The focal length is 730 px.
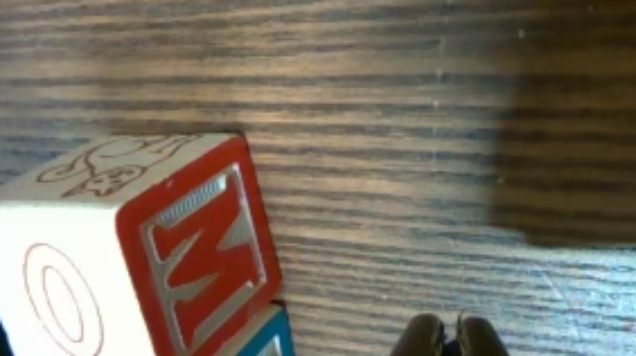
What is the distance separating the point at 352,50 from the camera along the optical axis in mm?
109

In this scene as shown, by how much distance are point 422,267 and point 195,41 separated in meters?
0.052

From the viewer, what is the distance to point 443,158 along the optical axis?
10.9cm

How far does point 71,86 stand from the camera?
0.465ft

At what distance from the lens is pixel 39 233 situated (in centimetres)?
11.2

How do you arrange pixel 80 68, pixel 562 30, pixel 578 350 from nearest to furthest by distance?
pixel 562 30 < pixel 578 350 < pixel 80 68

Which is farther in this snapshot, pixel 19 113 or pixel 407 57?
pixel 19 113

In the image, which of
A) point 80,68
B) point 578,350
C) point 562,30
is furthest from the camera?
point 80,68

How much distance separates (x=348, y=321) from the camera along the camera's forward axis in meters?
0.132

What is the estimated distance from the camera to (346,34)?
0.108 metres

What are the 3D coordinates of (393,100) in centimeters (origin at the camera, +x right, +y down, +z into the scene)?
(1.2, -1.2, 10.9)

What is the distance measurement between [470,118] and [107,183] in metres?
0.053

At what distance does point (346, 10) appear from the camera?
0.349 feet

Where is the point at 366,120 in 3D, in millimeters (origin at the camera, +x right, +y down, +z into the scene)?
(8, -9, 113)

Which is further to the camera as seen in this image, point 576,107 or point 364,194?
point 364,194

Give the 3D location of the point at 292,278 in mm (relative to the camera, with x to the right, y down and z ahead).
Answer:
(-4, 17, 135)

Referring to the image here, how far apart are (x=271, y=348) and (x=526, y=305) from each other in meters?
0.047

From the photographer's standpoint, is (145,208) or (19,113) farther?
(19,113)

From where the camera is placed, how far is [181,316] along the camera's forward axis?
11.5 centimetres

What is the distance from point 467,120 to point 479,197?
0.48 inches

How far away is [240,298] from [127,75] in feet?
0.142

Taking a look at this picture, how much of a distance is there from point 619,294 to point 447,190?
2.9 cm

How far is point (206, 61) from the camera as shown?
12.3 cm
